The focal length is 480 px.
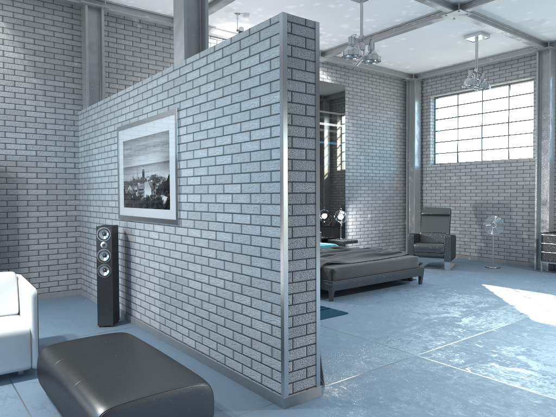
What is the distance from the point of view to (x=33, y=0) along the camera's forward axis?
20.3 ft

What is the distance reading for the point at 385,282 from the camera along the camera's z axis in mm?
7405

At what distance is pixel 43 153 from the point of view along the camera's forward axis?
6301 millimetres

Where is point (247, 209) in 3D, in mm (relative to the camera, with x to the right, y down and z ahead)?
(-210, 6, 3352)

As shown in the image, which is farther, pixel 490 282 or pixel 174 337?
pixel 490 282

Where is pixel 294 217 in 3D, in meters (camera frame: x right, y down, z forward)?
(0.11, 0.06, 3.09)

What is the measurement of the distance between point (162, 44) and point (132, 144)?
2.93m

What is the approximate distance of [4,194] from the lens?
19.8 feet

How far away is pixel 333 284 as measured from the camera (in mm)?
6076

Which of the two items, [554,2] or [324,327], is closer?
[324,327]

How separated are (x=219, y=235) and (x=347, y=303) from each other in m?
2.84

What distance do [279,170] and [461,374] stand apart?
211 cm

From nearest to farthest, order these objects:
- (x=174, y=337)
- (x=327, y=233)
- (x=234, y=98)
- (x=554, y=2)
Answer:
1. (x=234, y=98)
2. (x=174, y=337)
3. (x=554, y=2)
4. (x=327, y=233)

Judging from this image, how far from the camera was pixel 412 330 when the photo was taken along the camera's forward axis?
15.8ft

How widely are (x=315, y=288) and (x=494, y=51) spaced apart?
768 centimetres

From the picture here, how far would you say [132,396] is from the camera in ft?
8.07

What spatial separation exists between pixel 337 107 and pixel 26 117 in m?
5.46

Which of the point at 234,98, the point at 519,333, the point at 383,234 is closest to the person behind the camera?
the point at 234,98

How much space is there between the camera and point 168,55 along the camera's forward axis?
289 inches

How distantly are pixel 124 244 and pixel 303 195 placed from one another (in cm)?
286

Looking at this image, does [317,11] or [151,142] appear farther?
[317,11]

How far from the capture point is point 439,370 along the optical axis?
3.73 metres

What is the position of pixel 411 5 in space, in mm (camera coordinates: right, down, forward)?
(1877, -2843, 6751)
